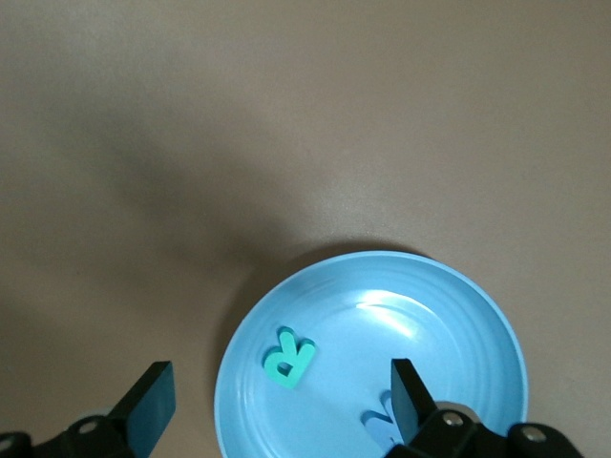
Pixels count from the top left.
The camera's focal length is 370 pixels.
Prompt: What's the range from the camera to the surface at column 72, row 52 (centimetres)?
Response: 22.0

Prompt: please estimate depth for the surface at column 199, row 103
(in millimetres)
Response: 228

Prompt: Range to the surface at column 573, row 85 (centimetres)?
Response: 24.1

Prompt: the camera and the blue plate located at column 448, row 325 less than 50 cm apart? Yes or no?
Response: Yes

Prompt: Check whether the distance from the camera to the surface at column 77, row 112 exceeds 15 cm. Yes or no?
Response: Yes

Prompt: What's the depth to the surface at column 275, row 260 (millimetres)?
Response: 239

